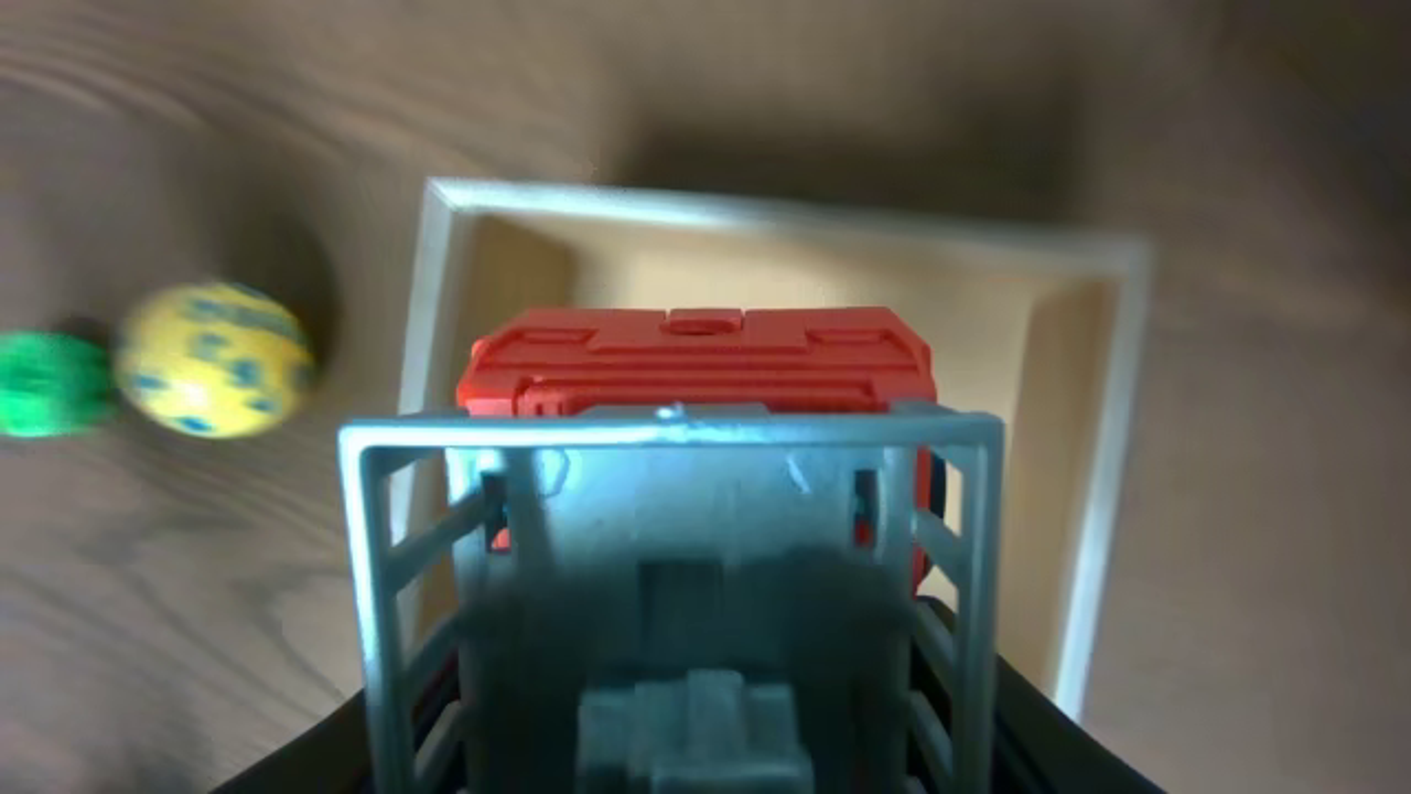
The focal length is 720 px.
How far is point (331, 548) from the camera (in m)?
0.334
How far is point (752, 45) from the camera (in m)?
0.284
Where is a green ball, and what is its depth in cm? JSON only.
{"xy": [56, 382], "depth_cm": 33.7}
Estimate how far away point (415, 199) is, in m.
0.319
